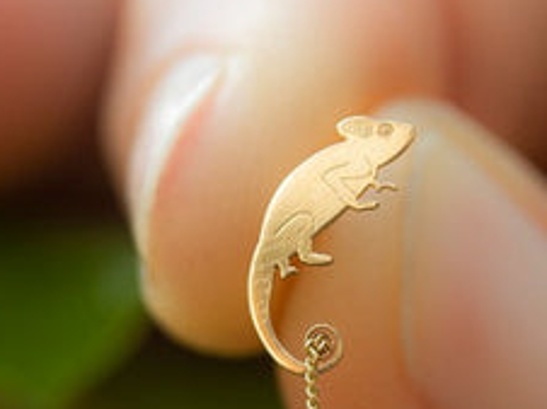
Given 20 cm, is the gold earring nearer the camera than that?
yes
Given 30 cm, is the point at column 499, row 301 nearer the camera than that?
yes
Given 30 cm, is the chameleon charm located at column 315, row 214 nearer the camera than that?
yes
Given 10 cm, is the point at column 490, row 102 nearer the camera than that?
no
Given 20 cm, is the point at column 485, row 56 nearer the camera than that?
yes
